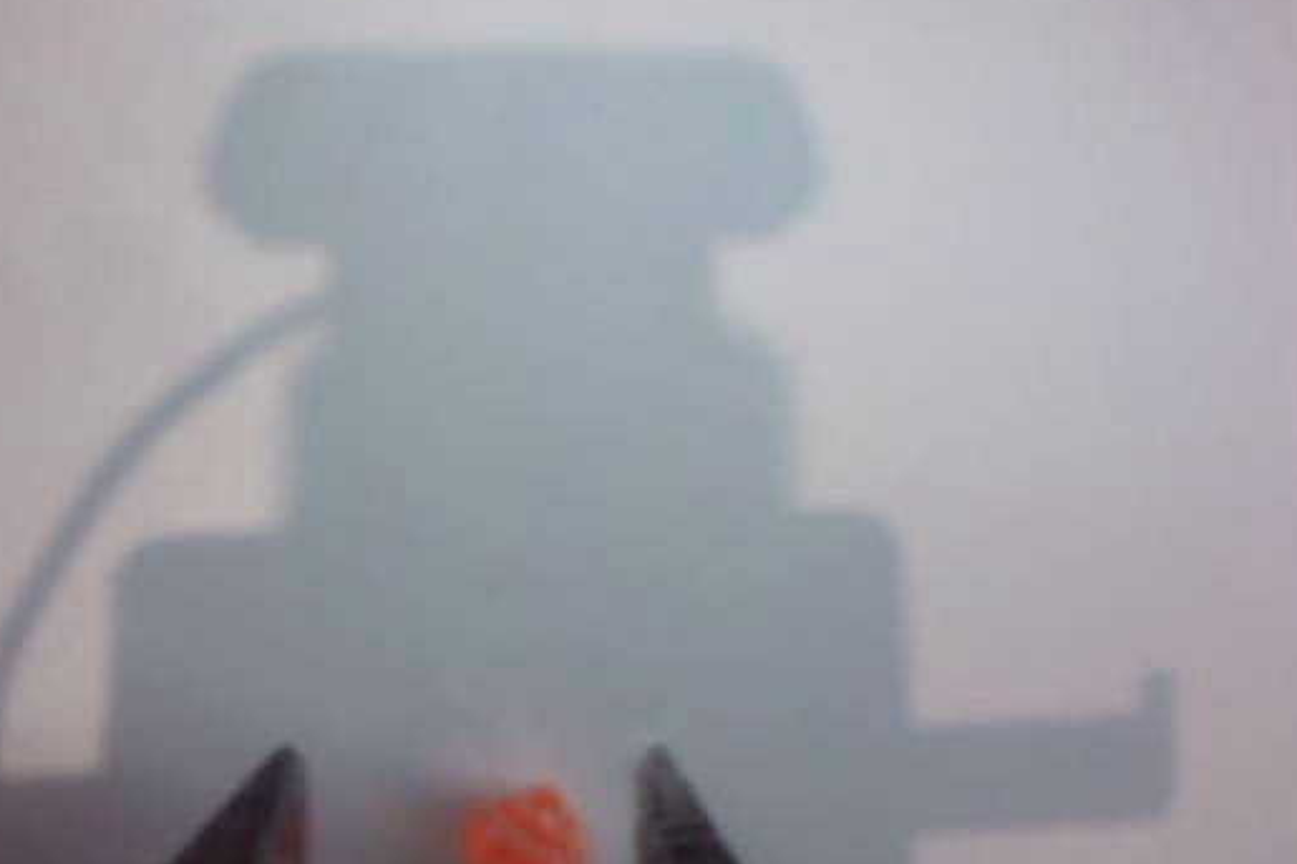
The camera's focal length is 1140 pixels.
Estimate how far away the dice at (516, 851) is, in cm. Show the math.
Physical size ≈ 1.8 cm
Endpoints: (457, 861), (586, 841)
Apparent size = sqrt((586 - 457)^2 + (861 - 841)^2) = 131 px
Depth = focal length * physical size / apparent size = 1140 * 1.8 / 131 = 15.7 cm
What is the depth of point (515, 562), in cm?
16.0
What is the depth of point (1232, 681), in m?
0.170
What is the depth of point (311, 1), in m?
0.164
